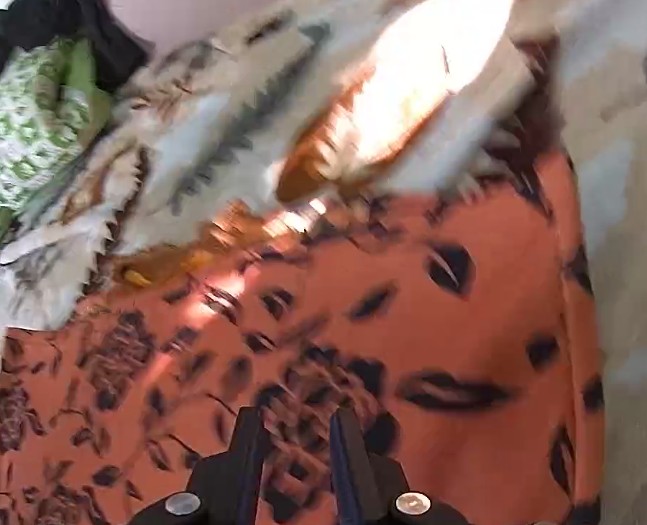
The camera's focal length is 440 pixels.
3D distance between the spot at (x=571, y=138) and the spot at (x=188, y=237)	30.1 cm.
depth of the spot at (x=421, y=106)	29.8 cm.
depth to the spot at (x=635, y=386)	14.4 cm.
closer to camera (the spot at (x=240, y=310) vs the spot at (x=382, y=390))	The spot at (x=382, y=390).
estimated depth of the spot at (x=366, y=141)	31.1 cm.
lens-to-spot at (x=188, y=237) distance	36.7 cm.
